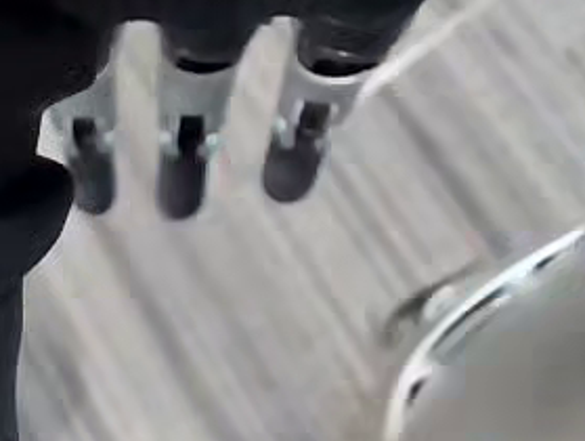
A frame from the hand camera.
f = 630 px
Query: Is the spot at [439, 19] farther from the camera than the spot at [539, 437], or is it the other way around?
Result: the spot at [439, 19]
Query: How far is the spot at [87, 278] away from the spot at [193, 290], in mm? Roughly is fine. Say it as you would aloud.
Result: one hundred forty-five millimetres
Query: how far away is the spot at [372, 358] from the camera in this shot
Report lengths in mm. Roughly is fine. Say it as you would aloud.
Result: six hundred fifty-one millimetres
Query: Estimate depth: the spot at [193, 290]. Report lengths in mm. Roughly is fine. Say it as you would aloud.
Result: seven hundred twelve millimetres
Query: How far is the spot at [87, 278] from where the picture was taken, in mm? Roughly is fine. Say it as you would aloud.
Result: seven hundred forty-eight millimetres
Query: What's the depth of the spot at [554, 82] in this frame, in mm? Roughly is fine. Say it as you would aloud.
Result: six hundred fifty-two millimetres
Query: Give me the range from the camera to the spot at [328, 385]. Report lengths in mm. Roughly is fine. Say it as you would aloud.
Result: six hundred fifty-nine millimetres
